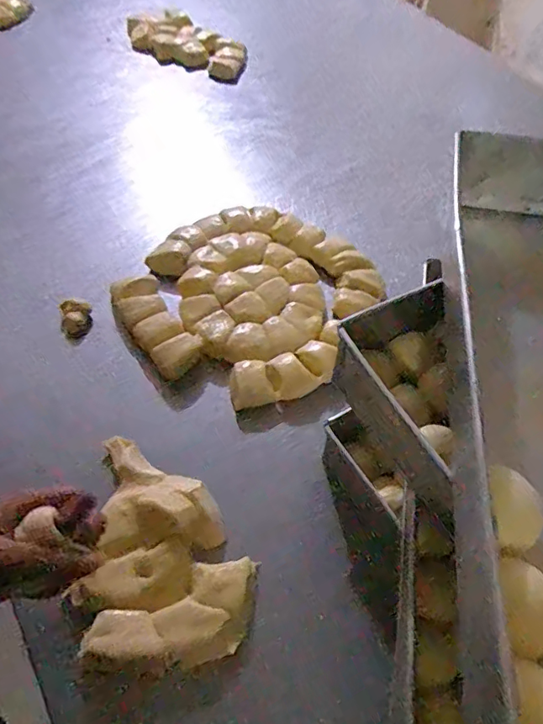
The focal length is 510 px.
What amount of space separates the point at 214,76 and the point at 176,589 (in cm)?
97.9

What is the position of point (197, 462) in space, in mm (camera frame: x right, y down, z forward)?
(-74, 103, 529)

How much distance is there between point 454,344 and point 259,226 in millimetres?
331

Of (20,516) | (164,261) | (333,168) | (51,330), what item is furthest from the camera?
(333,168)

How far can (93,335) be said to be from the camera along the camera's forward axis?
596mm

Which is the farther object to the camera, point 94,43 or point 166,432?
point 94,43

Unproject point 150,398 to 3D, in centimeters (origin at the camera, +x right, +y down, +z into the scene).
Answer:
(-12.8, 3.9, 56.1)

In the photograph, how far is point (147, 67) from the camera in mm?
1064

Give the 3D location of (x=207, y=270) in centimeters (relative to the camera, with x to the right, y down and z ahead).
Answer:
(-7.7, -11.1, 64.6)

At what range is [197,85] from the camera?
3.335 feet

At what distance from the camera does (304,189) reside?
0.82 metres

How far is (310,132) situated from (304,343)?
45.8 centimetres

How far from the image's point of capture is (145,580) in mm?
421

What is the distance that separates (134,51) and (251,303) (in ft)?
2.68

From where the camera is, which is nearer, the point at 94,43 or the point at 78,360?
the point at 78,360

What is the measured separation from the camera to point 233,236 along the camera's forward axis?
682mm

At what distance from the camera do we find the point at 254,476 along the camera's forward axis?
51.3 centimetres

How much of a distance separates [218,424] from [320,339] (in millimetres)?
149

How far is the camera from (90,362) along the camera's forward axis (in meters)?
0.58

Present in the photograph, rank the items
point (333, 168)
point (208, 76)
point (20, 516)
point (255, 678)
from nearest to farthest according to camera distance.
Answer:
point (20, 516), point (255, 678), point (333, 168), point (208, 76)

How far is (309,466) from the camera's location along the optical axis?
0.51 m

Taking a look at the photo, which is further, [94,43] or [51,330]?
[94,43]

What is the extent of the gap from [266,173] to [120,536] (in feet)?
1.99
